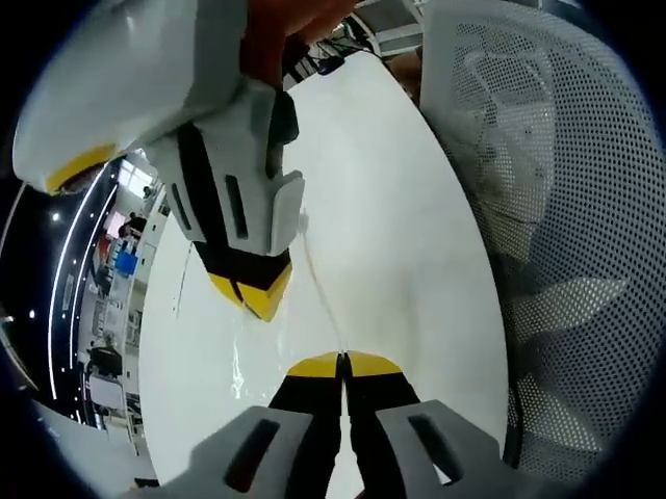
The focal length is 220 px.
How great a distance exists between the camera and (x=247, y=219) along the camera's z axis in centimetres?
7.7

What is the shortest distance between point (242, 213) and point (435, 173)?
0.19 m

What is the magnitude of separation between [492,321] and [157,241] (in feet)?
7.88

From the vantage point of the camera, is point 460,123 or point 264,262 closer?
point 264,262

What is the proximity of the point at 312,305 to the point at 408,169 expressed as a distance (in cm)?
17.7

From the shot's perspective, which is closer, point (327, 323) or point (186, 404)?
point (327, 323)

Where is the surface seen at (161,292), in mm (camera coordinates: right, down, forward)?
(-621, 137, 579)

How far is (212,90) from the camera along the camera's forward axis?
1.53 inches

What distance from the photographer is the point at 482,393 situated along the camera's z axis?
11.1 cm

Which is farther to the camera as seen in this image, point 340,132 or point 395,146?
point 340,132

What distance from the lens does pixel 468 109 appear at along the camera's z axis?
0.522 ft

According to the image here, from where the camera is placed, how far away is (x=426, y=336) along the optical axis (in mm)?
153

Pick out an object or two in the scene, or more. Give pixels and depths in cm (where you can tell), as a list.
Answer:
- mesh chair (562, 209)
- table (406, 239): 19.4 cm

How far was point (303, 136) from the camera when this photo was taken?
1.258 ft

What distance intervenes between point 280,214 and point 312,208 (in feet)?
0.68

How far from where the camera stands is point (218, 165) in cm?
6.4

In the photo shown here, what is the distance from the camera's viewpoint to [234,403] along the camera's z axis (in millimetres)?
228

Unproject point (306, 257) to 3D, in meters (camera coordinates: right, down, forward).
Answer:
(-0.038, 0.004, 0.252)
